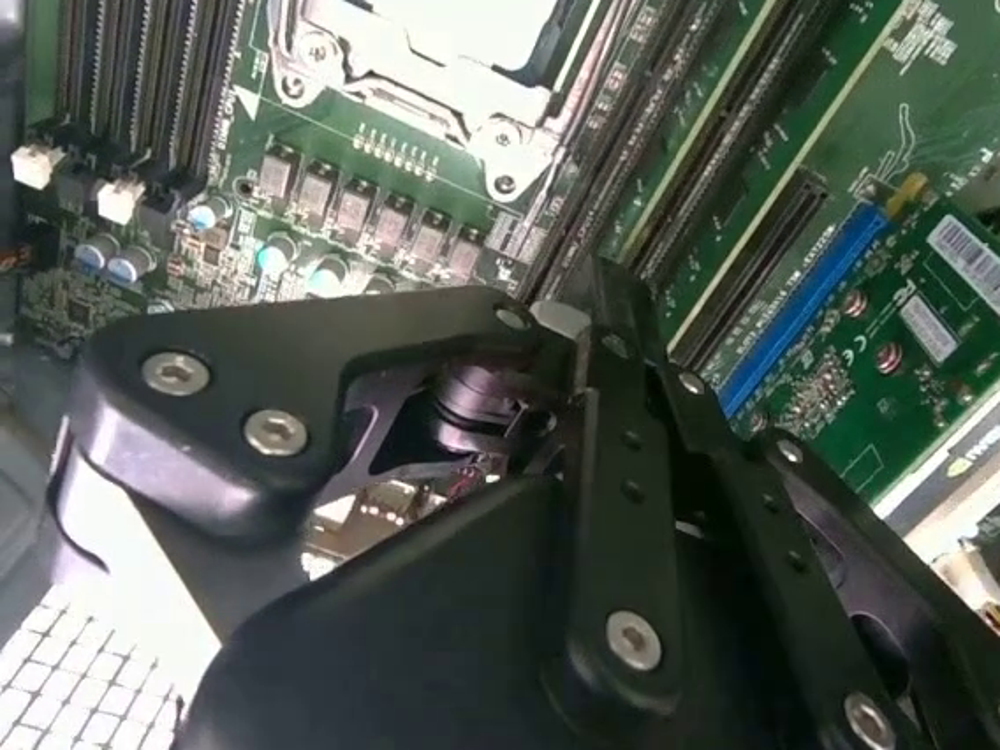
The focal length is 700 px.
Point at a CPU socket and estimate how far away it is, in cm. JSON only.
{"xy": [460, 25], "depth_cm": 15.4}
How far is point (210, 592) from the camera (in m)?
0.067
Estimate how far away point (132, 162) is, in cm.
17.4
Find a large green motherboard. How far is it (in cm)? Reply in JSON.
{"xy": [326, 169], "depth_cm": 17.8}
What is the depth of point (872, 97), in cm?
16.4
